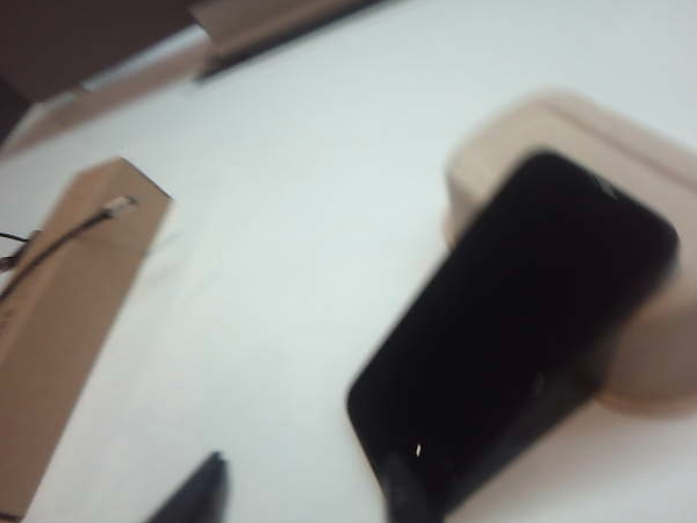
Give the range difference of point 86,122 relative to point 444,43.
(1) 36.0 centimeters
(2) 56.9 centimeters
(1) 36.0 centimeters
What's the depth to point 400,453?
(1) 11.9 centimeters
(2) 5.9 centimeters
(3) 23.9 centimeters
(3) 23.9 centimeters
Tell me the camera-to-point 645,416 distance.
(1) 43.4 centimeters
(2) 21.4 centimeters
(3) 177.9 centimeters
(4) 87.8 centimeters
(2) 21.4 centimeters
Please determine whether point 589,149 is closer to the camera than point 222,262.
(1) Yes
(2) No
(1) Yes
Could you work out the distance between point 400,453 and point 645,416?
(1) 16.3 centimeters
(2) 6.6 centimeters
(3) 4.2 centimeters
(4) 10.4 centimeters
(4) 10.4 centimeters
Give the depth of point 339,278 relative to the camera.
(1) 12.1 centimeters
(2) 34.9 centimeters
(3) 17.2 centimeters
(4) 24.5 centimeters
(2) 34.9 centimeters
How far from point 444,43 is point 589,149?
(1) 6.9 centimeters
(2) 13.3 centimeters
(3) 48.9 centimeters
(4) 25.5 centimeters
(4) 25.5 centimeters
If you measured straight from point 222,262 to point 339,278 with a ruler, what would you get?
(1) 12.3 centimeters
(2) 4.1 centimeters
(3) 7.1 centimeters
(1) 12.3 centimeters
